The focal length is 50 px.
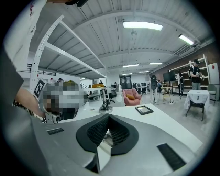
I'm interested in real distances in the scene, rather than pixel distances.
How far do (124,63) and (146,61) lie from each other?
200.5 centimetres

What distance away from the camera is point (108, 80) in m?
4.573

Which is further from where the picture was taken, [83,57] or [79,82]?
[79,82]

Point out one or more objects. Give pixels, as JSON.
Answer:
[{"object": "case", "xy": [102, 151]}]

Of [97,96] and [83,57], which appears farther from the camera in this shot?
[97,96]

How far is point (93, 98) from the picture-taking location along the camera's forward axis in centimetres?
156.8

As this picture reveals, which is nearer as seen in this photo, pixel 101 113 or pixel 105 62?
pixel 101 113

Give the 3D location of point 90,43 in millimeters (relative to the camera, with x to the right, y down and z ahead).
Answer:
(-804, -1831, 1693)

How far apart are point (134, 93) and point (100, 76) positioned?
5.004 feet

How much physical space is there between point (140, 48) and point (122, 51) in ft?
3.408

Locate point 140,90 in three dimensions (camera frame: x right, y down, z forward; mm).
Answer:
(2664, 269, 4204)

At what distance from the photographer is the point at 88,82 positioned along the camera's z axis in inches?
191.45

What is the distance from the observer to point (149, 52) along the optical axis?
2203 millimetres

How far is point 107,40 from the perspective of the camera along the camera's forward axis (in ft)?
5.399

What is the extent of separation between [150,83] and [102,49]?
2.813 meters

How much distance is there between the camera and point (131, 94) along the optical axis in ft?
6.900

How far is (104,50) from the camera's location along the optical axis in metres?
2.282

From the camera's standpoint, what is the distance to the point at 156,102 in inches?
81.05
